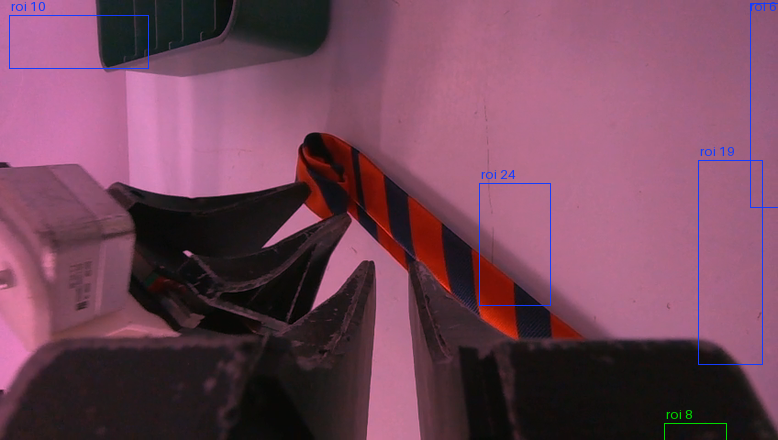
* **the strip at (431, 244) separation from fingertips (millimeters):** 105
